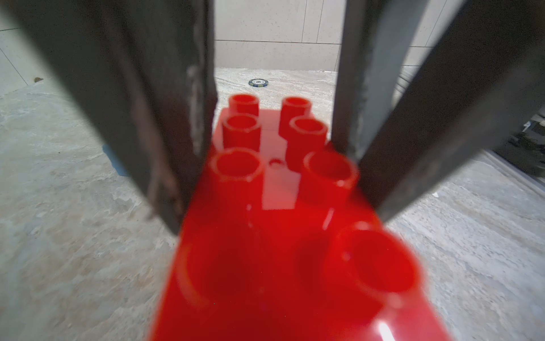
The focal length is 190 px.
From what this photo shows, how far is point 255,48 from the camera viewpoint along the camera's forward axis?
19.78 inches

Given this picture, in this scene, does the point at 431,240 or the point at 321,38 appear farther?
the point at 321,38

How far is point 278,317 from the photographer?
1.67 inches

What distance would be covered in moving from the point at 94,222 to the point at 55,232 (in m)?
0.02

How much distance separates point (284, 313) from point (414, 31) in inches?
2.83

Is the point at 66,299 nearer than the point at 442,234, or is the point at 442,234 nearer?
the point at 66,299

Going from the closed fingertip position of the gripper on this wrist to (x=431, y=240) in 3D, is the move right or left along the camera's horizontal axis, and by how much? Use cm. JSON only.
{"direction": "right", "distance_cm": 11.8}

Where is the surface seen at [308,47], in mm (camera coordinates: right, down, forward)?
(117, -323, 501)

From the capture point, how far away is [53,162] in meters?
0.17

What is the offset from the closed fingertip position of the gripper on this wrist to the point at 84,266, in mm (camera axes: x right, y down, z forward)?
(-104, -3, 14)

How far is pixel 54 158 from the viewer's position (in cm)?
17.2

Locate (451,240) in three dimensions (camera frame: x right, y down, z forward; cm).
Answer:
(13.3, 4.1, 13.5)

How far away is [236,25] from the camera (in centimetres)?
47.2

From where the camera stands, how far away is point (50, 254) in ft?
0.37

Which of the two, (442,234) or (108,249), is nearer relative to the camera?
(108,249)

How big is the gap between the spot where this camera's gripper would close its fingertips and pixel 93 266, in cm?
10.0

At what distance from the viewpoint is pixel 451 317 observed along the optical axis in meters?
0.10

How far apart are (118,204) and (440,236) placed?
0.24 m

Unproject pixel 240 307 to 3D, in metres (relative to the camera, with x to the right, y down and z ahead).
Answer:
(-0.005, 0.027, 0.043)

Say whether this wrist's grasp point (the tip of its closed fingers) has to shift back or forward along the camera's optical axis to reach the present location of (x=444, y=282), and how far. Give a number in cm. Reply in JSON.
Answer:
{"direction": "forward", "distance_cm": 1.9}

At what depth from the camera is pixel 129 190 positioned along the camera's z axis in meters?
0.15

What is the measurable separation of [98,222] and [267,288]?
14.1 centimetres

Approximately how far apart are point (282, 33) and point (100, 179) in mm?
507

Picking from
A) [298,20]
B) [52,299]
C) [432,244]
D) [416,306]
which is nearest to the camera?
[416,306]

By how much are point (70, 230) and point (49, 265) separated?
21 millimetres

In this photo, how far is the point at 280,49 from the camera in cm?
50.4

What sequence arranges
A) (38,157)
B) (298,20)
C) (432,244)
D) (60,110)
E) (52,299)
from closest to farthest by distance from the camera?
(52,299)
(432,244)
(38,157)
(60,110)
(298,20)
